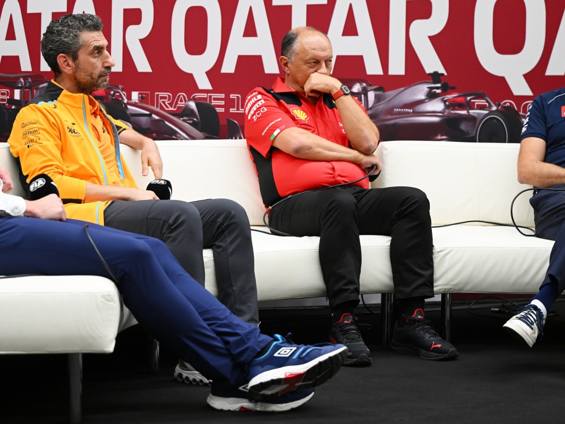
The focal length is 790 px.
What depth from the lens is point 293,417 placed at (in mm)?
2071

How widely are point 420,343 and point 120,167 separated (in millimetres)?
1219

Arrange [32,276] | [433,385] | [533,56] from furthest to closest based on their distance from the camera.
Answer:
[533,56] → [433,385] → [32,276]

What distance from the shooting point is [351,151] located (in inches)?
123

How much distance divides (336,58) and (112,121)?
1.48 meters

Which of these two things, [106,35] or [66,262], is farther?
[106,35]

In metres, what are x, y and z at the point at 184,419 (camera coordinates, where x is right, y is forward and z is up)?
(-0.25, 2.05, -0.54)

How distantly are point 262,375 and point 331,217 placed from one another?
2.87 feet

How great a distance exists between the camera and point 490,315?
3.65 meters

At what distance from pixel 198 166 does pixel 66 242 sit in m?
1.25

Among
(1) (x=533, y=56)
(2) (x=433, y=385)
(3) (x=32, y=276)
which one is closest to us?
(3) (x=32, y=276)

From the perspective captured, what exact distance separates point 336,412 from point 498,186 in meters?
1.55

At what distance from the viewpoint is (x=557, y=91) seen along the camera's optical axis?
131 inches

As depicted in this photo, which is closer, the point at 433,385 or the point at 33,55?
the point at 433,385

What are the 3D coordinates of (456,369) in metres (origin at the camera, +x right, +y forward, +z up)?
(0.57, 2.63, -0.52)

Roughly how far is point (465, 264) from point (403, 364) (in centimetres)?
44

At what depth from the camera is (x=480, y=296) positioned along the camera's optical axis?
4030mm

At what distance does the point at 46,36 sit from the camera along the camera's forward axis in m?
2.67

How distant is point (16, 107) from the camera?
4.33 meters

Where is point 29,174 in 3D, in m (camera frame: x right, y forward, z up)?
(-0.81, 2.50, 0.12)

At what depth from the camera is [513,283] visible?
2.83 metres

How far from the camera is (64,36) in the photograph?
2655 millimetres
